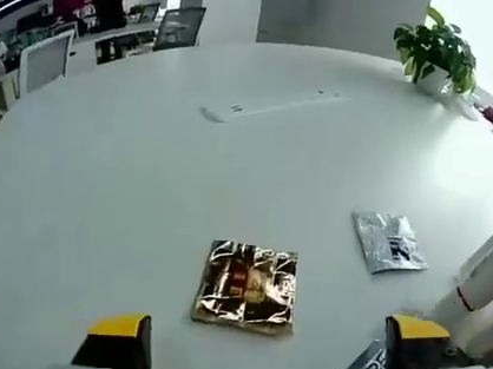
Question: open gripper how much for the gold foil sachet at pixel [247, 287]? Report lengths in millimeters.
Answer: 63 mm

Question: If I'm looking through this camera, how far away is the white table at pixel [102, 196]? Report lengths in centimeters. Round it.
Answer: 19 cm

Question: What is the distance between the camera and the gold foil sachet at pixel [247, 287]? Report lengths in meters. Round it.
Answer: 0.15 m

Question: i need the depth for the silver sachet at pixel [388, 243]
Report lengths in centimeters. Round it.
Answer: 19 cm

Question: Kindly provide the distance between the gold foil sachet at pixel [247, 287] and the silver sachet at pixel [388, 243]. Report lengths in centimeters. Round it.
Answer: 12 cm

